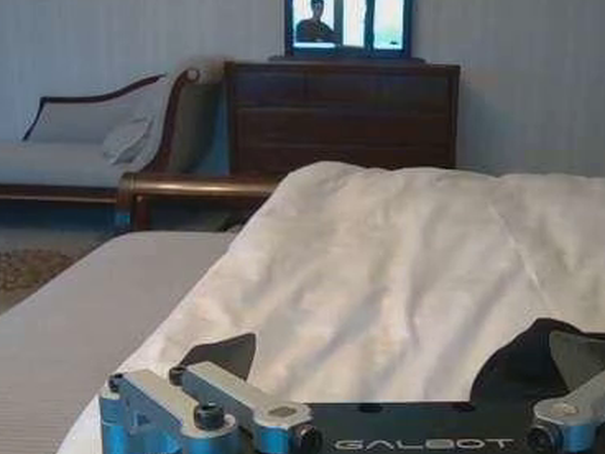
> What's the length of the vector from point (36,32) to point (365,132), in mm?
About 1984mm, straight-line.
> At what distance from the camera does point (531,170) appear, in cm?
Looks like 356.8cm.
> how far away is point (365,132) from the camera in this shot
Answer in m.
Approximately 3.176m.
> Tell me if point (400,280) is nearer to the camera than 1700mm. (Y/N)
Y
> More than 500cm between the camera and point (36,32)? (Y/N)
N
